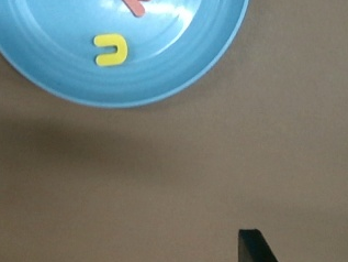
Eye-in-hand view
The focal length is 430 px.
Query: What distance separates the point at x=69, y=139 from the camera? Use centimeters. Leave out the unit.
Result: 32.7
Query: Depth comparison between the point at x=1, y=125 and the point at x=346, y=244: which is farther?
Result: point at x=346, y=244
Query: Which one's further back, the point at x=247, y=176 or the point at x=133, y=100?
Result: point at x=247, y=176
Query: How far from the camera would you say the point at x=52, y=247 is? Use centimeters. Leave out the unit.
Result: 34.3
